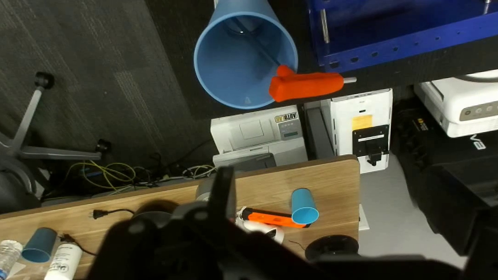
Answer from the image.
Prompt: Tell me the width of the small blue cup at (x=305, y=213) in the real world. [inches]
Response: 2.5 inches

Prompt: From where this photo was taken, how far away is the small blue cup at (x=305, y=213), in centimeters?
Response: 90.8 centimeters

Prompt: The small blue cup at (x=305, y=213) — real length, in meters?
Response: 0.098 meters

